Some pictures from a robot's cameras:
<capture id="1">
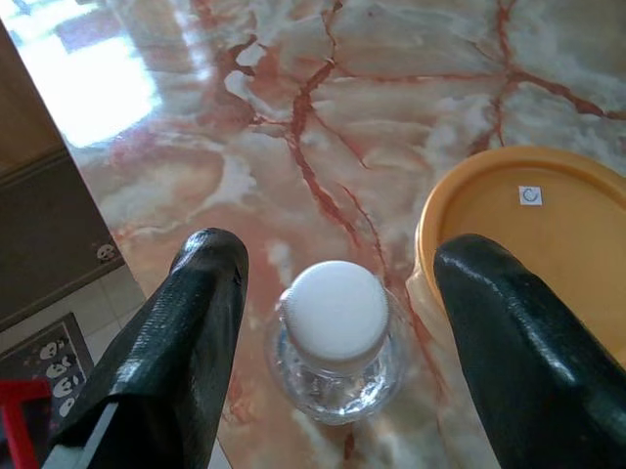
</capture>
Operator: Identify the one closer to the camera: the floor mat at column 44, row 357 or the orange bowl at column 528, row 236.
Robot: orange bowl
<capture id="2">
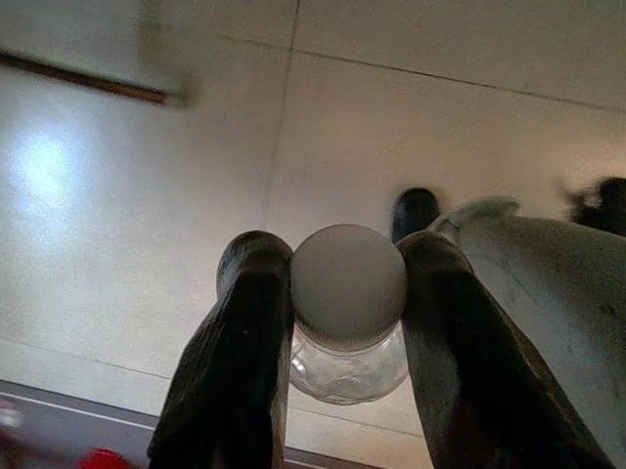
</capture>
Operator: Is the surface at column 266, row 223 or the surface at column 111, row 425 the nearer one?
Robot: surface at column 266, row 223
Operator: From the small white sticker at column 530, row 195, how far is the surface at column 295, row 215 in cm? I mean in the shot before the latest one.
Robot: 14.0
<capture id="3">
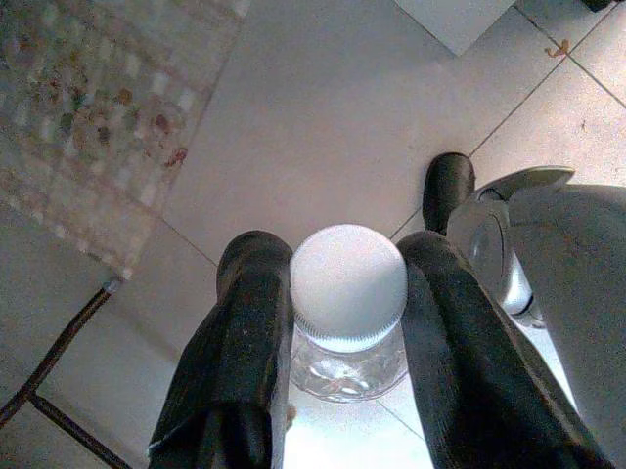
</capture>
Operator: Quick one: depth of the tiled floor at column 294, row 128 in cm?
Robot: 61.1
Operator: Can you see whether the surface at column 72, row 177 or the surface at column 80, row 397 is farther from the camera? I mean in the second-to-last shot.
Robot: surface at column 80, row 397
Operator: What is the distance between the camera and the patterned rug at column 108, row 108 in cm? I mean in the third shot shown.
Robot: 66.7
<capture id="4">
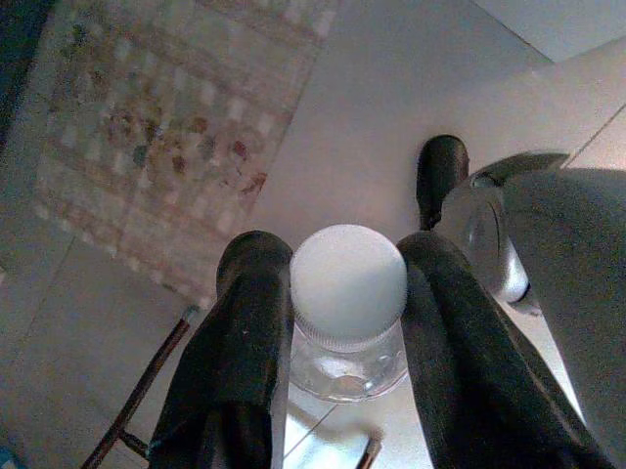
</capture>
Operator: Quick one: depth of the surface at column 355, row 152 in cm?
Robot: 60.7
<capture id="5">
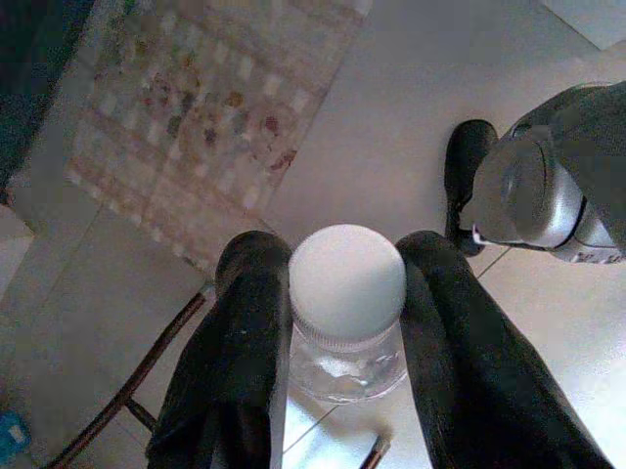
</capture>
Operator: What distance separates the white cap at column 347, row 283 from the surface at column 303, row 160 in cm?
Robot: 57.7
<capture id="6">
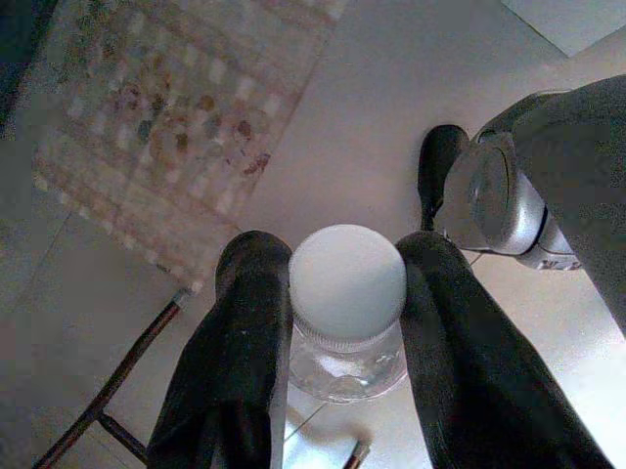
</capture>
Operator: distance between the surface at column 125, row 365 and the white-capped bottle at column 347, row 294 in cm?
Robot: 67.8
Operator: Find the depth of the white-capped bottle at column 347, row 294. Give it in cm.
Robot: 8.3
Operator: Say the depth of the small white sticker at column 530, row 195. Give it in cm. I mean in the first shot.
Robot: 20.9
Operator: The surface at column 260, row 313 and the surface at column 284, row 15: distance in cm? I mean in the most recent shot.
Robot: 62.5
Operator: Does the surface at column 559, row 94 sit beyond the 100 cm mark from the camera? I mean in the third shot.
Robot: nope
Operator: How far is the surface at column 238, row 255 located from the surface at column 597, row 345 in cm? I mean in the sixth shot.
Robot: 67.2
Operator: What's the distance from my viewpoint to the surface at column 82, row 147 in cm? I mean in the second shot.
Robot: 61.6
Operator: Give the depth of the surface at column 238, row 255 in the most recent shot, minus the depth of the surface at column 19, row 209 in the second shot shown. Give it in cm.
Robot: -56.8
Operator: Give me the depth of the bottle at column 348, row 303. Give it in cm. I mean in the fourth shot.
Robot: 8.4
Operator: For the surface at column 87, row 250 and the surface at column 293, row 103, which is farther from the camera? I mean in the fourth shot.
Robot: surface at column 87, row 250
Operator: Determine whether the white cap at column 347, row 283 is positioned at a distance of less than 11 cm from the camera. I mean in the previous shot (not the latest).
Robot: yep
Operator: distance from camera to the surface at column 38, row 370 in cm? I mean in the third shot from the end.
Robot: 86.9
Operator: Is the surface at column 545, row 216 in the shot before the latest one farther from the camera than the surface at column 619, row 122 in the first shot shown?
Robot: nope
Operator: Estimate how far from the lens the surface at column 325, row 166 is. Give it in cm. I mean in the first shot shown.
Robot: 28.2
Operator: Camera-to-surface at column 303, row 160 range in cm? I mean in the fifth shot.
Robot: 64.5
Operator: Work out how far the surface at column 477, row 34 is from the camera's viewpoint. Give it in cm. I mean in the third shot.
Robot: 43.1
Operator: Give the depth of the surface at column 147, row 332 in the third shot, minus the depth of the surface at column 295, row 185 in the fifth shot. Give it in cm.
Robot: 10.3
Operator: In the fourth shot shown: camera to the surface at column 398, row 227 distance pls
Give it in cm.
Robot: 61.9
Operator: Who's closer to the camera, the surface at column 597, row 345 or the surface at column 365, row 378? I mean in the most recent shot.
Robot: surface at column 365, row 378
